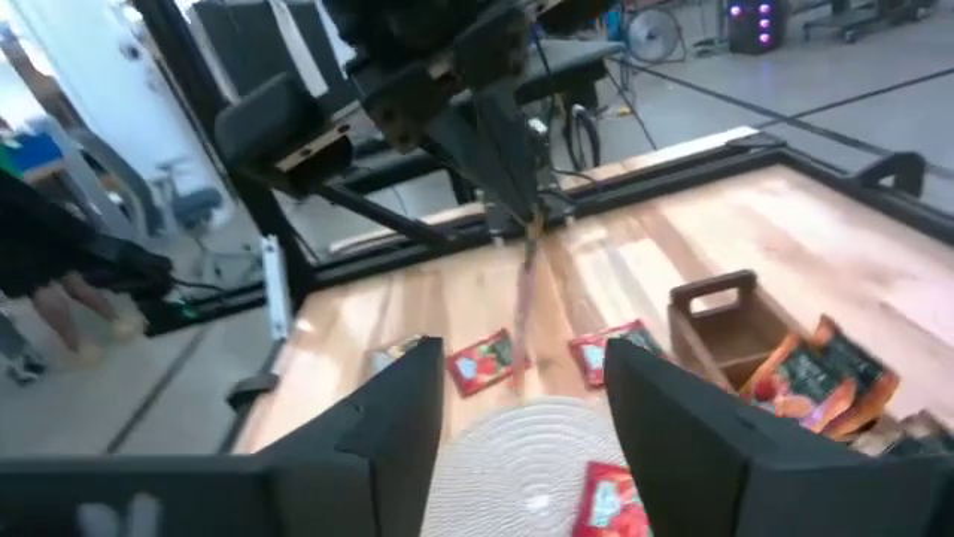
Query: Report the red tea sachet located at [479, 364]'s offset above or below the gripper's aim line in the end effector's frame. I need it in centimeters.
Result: down by 20.5
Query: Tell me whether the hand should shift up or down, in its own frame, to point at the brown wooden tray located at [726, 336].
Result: down
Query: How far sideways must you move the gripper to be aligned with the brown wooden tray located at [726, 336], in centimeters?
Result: right by 20.3
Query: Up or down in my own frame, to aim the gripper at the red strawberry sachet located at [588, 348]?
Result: down
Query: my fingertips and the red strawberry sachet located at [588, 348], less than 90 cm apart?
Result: Yes.
